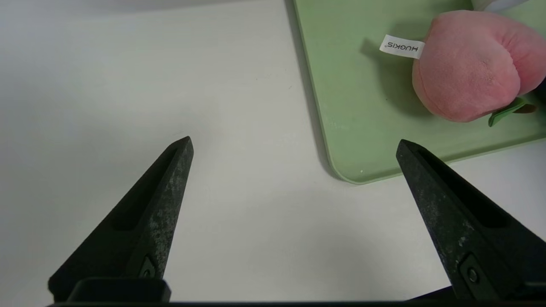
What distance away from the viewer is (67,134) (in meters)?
0.263

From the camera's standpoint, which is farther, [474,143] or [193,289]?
[474,143]

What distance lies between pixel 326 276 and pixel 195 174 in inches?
6.97

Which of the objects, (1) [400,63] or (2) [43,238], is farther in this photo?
(1) [400,63]

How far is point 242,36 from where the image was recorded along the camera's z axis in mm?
298

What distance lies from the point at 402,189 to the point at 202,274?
23.8cm

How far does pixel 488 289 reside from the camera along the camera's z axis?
0.069m

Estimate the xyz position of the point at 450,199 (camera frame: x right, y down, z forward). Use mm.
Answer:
(55, 14, 84)

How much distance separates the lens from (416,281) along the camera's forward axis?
312mm

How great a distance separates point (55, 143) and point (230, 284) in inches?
8.65

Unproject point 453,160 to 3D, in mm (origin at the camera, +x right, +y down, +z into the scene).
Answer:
(214, 7, 323)

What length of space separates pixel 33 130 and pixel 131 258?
10.91 inches

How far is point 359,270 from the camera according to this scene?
30.2 cm

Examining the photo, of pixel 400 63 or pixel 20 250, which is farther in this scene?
pixel 400 63

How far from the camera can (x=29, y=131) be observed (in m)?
0.258

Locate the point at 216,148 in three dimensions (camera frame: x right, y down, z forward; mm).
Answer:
(-58, -7, 285)

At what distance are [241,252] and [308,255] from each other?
7.2 cm

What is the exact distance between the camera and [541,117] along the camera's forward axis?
0.351 metres

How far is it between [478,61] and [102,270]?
0.309 m

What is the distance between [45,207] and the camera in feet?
0.840

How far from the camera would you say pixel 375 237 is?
1.007 ft
